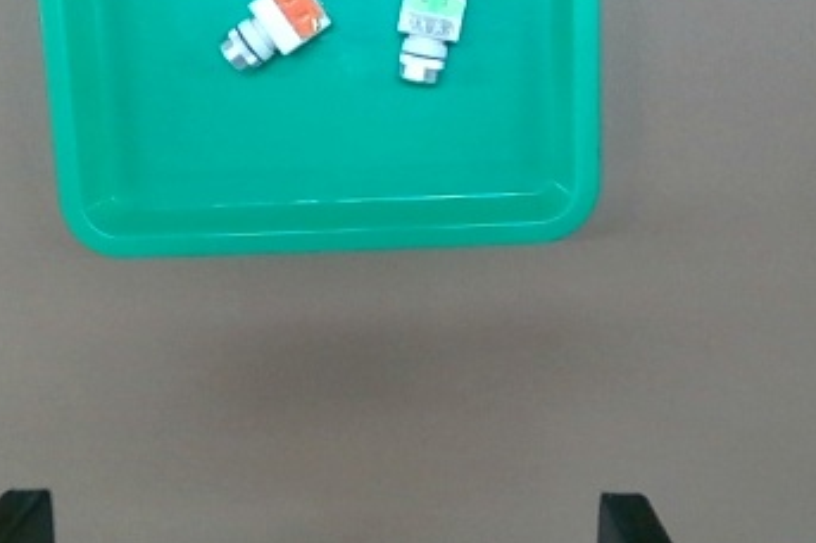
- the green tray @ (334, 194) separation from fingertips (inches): 16.9
